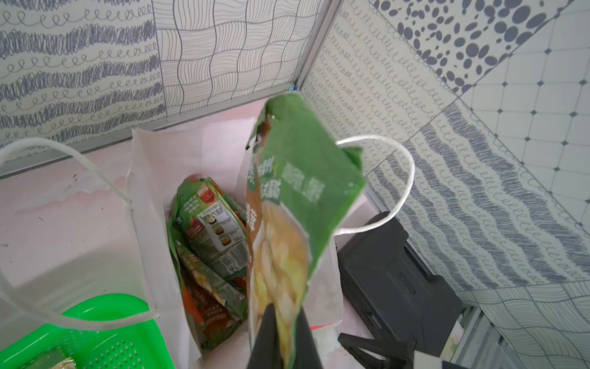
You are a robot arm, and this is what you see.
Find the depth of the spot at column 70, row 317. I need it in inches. Its depth is about 9.6 inches.
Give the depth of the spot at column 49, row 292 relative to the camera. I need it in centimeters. Depth: 31.3 centimeters.
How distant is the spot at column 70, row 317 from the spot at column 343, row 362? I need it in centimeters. roughly 40.8 centimeters
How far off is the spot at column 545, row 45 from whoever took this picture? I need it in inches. Close to 13.7 inches.
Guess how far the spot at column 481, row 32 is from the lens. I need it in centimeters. Roughly 39.2 centimeters from the viewpoint.
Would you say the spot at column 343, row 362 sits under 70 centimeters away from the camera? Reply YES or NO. YES
